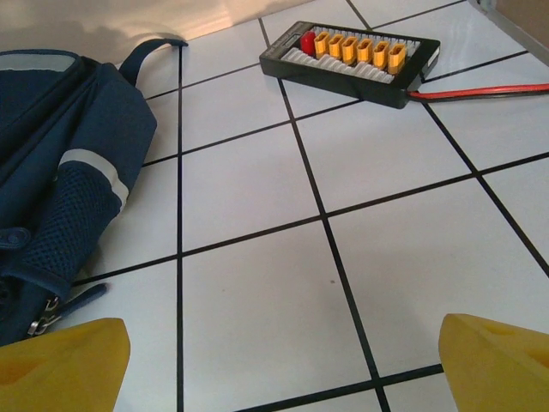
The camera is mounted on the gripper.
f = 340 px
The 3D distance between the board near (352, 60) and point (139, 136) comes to 18.5 cm.
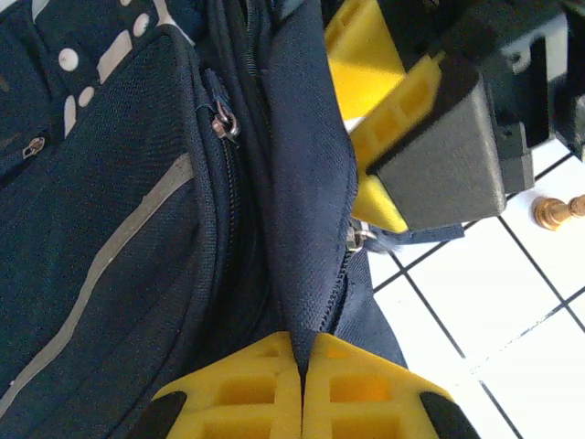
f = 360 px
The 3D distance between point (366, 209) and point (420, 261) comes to 21.2 cm.
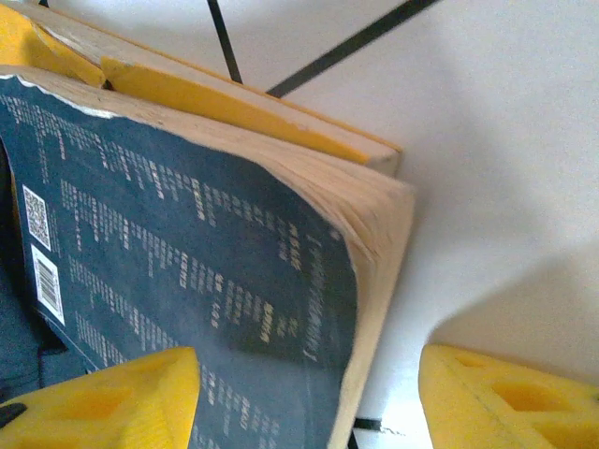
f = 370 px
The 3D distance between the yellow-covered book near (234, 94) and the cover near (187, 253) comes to 4.6 cm.
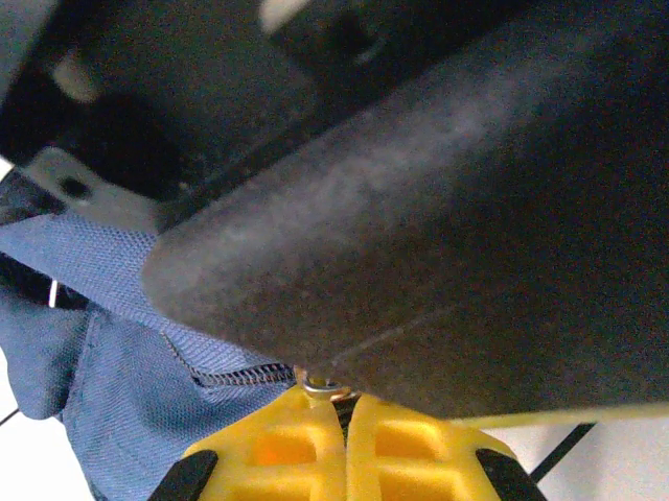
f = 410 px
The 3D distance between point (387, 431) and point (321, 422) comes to 1.1 cm.
